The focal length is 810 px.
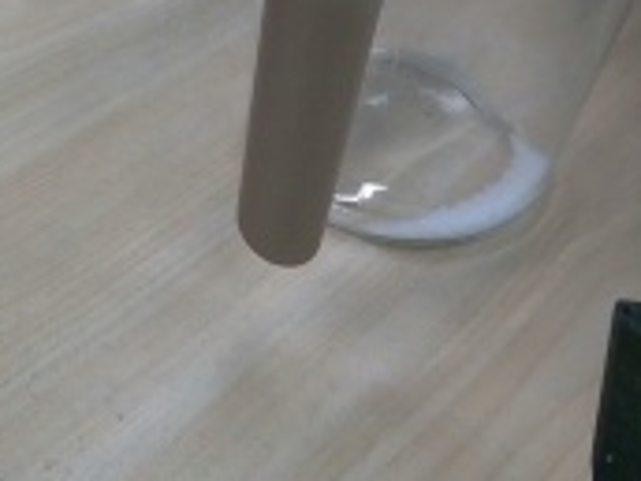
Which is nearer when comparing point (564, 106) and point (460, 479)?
point (460, 479)

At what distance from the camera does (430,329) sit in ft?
0.585

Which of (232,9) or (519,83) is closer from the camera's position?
(519,83)

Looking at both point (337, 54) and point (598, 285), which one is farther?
point (598, 285)

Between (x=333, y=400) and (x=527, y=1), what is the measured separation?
0.082 metres

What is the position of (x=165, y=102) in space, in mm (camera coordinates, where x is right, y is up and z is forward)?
(-42, 37, 218)

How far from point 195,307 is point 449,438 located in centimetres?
5.9

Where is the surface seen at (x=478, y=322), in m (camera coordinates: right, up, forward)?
(0.034, -0.018, 0.181)

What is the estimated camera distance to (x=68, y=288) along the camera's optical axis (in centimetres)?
17.1

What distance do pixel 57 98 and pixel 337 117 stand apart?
110 mm

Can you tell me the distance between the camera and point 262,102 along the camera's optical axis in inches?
5.24

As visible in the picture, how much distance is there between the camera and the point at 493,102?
0.169 m

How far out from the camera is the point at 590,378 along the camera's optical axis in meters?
0.175

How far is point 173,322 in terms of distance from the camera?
169mm

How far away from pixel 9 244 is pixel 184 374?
0.053 metres

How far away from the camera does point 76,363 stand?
15.9cm

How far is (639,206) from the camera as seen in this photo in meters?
0.214

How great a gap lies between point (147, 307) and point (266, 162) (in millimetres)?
51

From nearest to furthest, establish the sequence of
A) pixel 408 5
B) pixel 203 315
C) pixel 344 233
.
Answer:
1. pixel 408 5
2. pixel 203 315
3. pixel 344 233

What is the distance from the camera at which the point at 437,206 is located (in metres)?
0.187

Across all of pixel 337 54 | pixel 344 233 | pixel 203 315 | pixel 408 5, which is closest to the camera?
pixel 337 54

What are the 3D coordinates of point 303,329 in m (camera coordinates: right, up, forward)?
(-0.004, -0.019, 0.173)

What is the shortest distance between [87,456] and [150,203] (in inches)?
2.65
